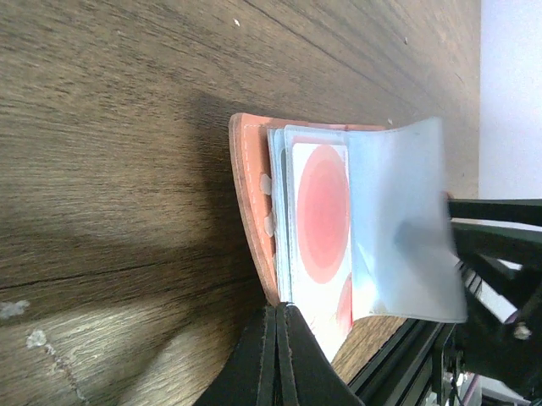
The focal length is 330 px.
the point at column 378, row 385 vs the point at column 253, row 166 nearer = point at column 253, row 166
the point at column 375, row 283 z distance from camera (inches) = 6.6
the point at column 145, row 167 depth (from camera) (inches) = 3.4
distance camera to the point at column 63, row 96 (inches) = 2.8
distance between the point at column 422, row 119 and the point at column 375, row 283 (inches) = 7.6
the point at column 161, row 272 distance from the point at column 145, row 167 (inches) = 1.1
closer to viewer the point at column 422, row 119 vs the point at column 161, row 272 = point at column 161, row 272
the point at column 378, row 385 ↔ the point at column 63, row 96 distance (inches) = 10.4
